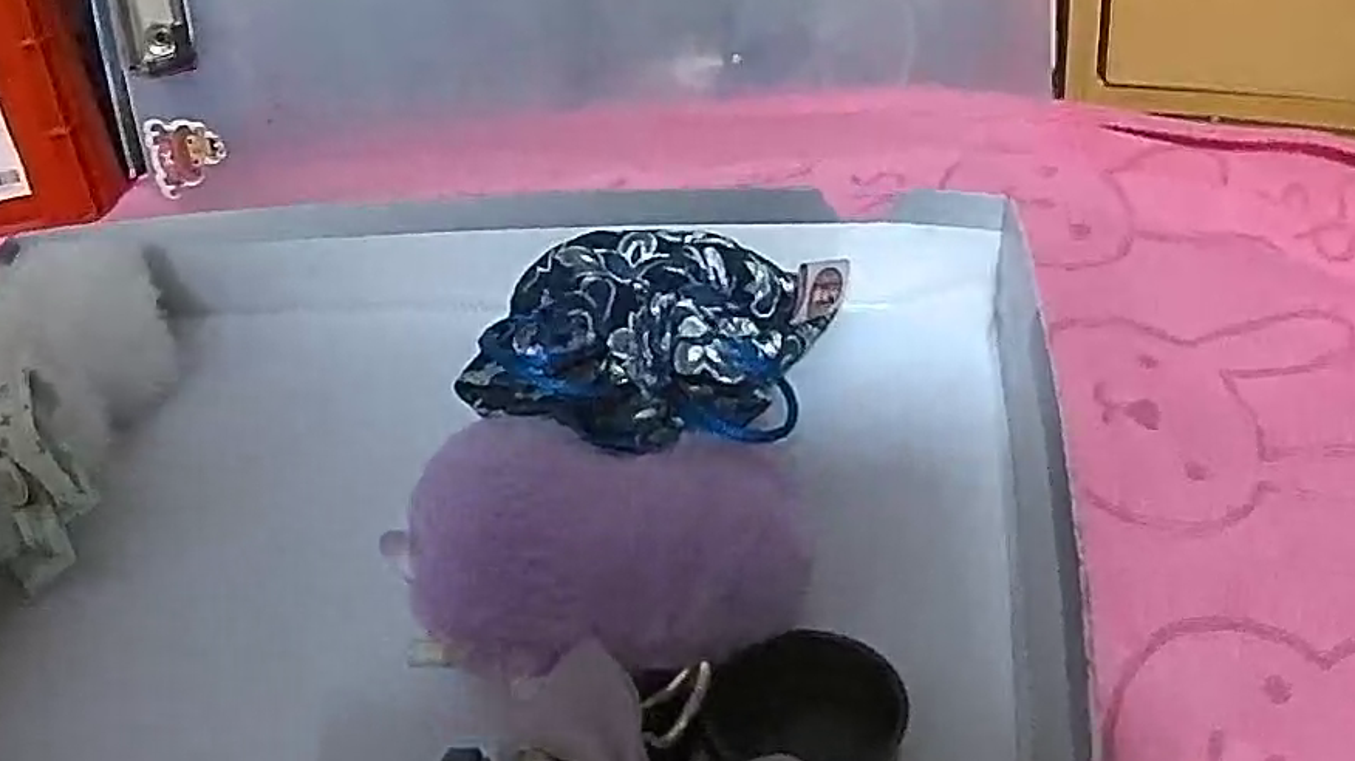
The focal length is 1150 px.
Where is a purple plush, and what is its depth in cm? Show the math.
Pixel: (548, 543)
Edges: (404, 546), (809, 546)
Size in the image = 809 − 404 = 405 px
Real size ≈ 7.0 cm
Distance = focal length × real size ÷ size in the image = 1150 × 7.0 ÷ 405 = 19.9 cm
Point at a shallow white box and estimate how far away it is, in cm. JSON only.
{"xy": [212, 682], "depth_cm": 21.4}
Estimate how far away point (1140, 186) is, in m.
0.327
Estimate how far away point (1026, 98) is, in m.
0.358
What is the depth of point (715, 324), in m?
0.231
